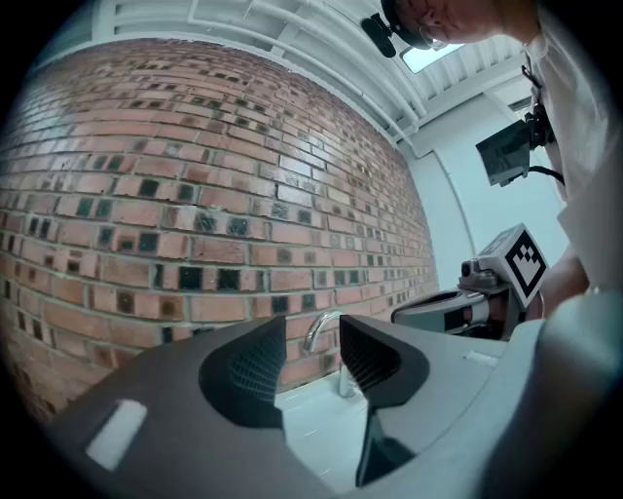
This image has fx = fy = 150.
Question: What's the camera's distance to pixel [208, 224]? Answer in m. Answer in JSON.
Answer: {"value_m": 0.280}

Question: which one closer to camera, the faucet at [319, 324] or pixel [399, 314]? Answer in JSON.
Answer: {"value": "pixel [399, 314]"}

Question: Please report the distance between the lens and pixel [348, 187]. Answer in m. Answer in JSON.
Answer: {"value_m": 0.589}

